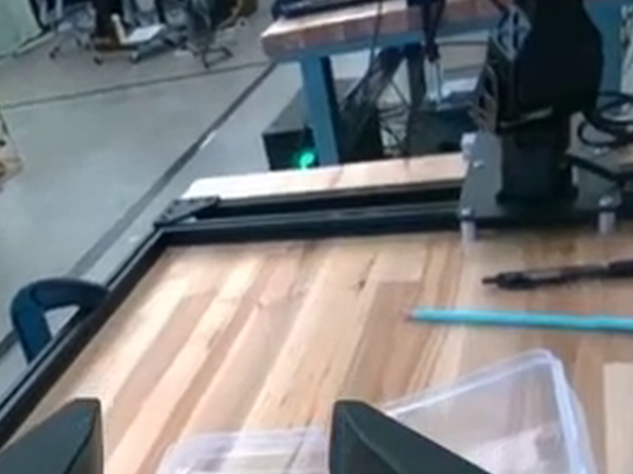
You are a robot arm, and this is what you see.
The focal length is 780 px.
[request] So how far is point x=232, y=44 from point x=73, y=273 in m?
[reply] 3.19 m
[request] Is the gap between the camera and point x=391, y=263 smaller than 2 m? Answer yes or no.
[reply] Yes
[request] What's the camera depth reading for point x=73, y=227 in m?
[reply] 3.33 m
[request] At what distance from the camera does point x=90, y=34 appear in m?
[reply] 5.94 m
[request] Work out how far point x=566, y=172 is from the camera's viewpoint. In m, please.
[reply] 0.74 m
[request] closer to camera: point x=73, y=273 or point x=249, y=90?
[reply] Point x=73, y=273
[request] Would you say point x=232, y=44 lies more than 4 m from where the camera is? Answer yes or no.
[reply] Yes
